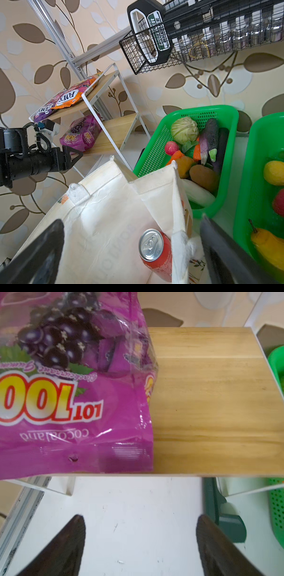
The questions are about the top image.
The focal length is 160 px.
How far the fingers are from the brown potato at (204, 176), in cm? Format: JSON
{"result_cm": 38.5}
